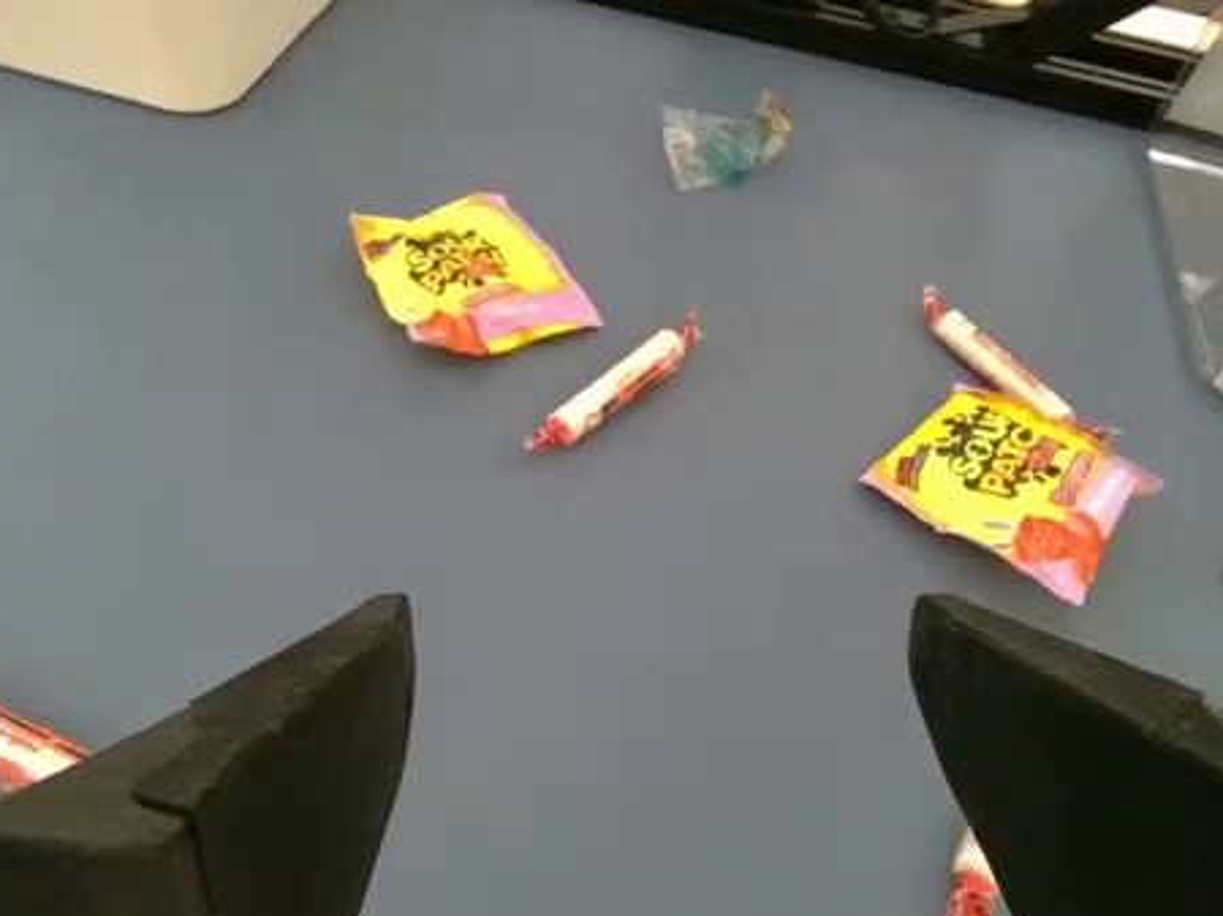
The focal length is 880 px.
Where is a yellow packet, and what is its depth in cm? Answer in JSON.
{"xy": [482, 294], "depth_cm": 32.0}
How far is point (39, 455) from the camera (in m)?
0.269
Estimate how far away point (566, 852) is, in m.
0.221
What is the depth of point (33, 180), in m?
0.342
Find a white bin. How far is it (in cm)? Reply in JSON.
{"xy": [175, 55], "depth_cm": 35.7}
